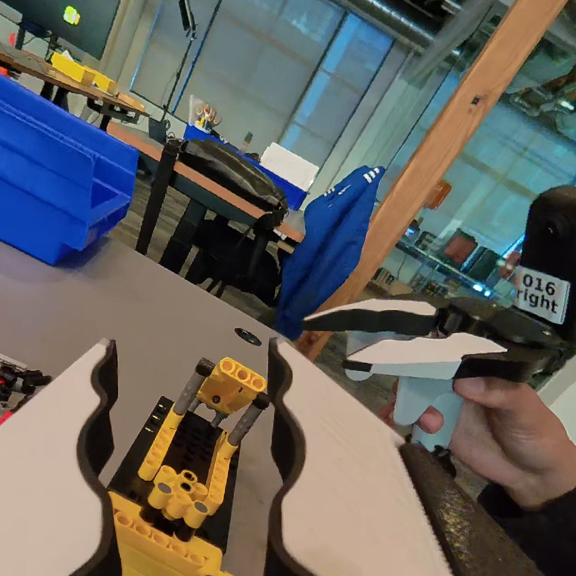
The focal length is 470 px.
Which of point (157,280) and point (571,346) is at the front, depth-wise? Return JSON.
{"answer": "point (571,346)"}
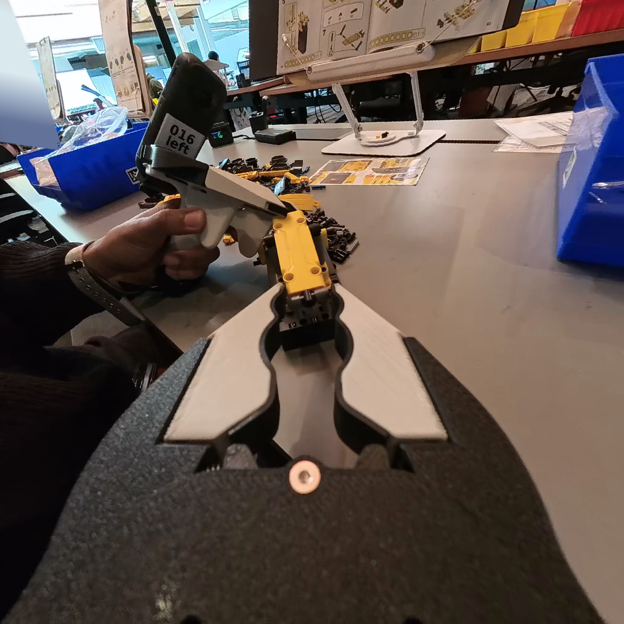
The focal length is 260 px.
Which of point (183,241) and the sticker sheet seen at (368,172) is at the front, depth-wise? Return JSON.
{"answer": "point (183,241)"}
